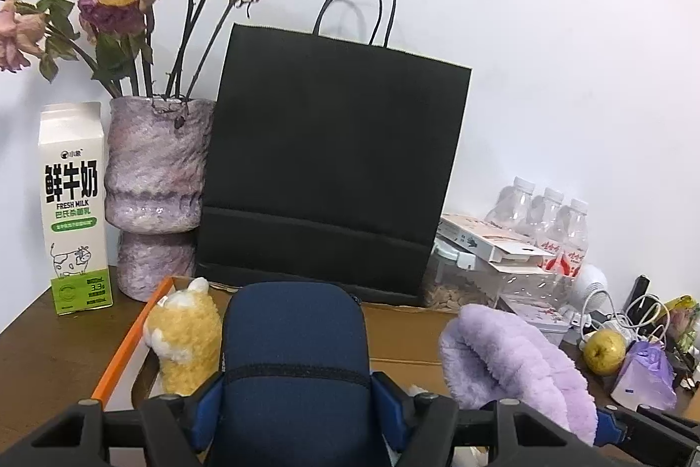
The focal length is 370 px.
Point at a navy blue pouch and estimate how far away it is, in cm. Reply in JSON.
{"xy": [295, 349], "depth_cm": 14.5}
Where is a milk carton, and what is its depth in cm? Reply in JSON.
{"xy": [72, 204], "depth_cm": 32.5}
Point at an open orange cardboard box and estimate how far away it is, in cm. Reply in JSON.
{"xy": [122, 354], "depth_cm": 22.9}
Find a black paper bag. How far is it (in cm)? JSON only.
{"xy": [331, 166], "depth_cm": 36.0}
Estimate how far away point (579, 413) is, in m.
0.125
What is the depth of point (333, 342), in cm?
15.1
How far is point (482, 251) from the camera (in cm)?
37.5
